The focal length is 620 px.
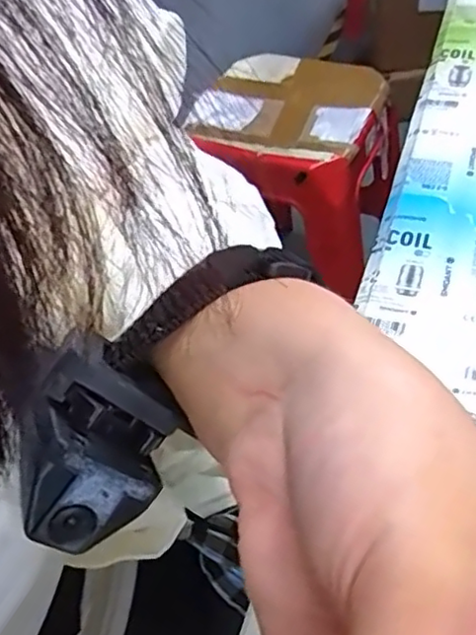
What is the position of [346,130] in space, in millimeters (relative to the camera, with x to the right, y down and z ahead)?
(161, -273, 918)

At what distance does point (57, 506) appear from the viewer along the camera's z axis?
0.522 ft

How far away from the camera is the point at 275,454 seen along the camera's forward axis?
12.8cm

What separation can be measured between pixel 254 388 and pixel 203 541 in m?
0.19

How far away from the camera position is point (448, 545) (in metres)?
0.09

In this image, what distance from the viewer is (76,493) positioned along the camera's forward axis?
0.16 m

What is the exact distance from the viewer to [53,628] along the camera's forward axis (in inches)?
9.63

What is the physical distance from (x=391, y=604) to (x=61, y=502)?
9.5 centimetres

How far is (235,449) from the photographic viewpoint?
13.8 cm

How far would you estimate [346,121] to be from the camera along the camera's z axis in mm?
922

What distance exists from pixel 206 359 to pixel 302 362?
1.37 inches

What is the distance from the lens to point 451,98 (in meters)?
0.41

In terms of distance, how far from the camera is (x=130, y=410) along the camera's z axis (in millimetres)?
172

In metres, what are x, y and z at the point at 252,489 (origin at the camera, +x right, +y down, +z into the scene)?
(0.003, 0.036, 0.130)

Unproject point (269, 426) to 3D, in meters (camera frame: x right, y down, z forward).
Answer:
(0.007, 0.023, 0.131)

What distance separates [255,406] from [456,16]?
45.8 centimetres

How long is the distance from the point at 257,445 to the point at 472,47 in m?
0.42
